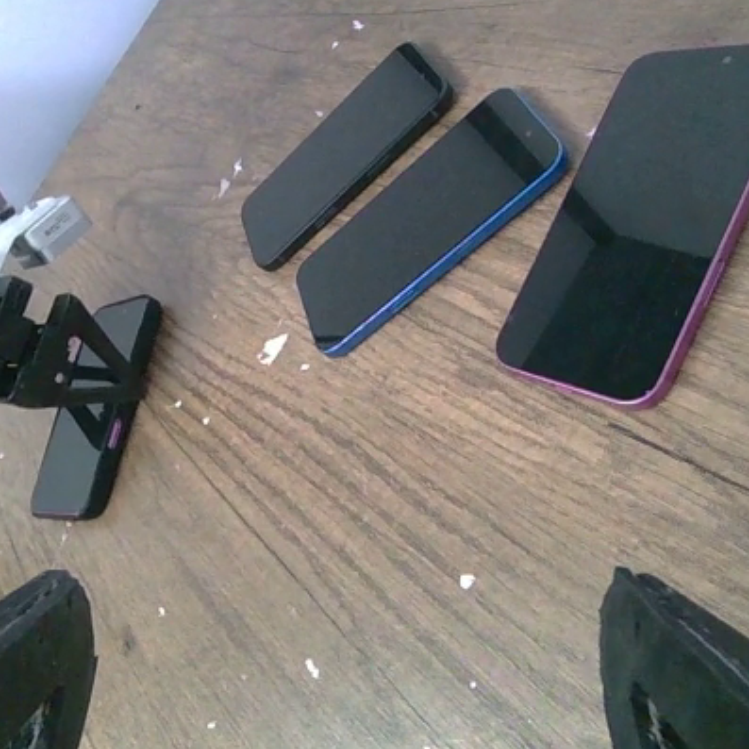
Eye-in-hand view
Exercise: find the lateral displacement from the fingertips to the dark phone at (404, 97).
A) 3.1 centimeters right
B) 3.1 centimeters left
A
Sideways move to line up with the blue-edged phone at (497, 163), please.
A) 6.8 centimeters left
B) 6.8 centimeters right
B
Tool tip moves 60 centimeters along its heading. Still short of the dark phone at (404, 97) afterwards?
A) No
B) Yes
A
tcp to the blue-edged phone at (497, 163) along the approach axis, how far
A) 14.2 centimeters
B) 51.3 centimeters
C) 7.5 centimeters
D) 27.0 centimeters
D
